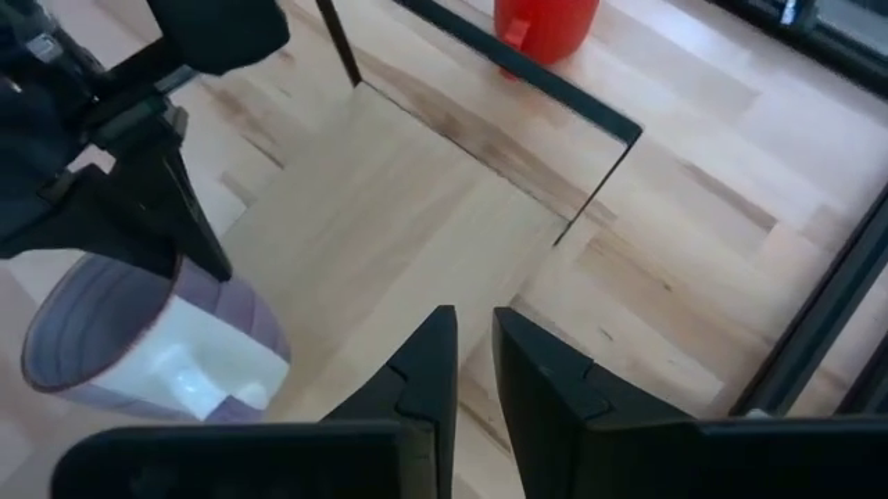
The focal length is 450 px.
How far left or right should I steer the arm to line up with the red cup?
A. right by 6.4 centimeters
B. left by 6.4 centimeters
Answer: A.
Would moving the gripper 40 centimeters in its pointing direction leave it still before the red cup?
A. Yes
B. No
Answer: B.
